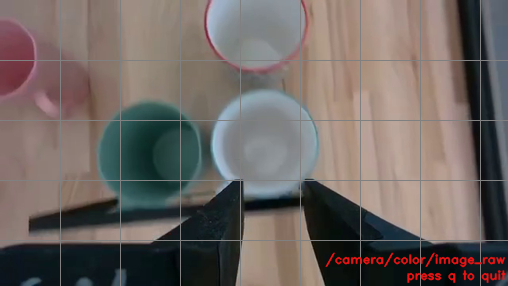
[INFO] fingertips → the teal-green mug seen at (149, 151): 9 inches
